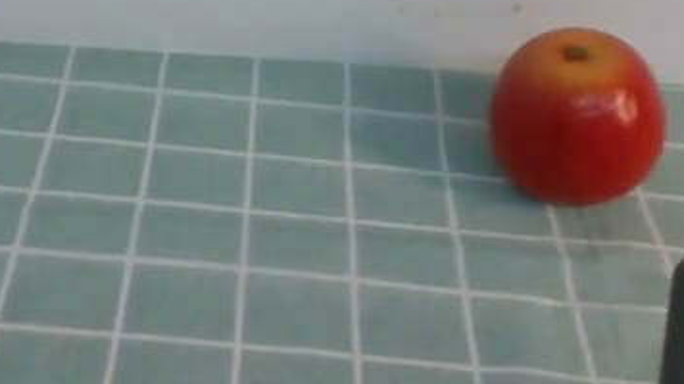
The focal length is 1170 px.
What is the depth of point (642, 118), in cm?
51.1
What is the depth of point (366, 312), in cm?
47.1
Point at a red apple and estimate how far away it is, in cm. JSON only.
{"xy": [577, 116], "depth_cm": 50.6}
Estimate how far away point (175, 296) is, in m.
0.467
